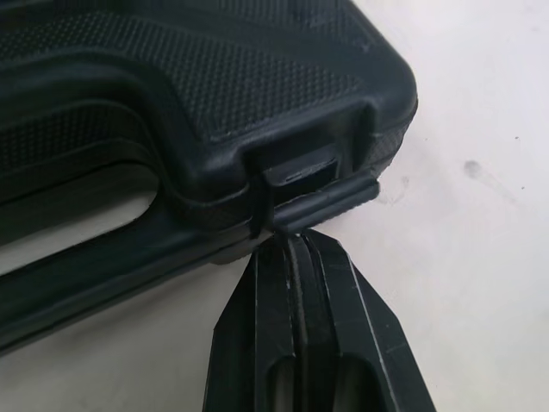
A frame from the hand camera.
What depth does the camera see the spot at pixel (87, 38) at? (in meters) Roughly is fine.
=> 0.08 m
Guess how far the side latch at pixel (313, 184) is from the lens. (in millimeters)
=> 81 mm
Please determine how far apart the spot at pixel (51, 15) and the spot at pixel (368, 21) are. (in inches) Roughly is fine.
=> 3 in
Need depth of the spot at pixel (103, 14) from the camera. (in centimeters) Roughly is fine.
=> 8 cm
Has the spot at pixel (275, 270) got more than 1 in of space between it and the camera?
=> yes
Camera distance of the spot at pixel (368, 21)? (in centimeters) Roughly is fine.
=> 9 cm
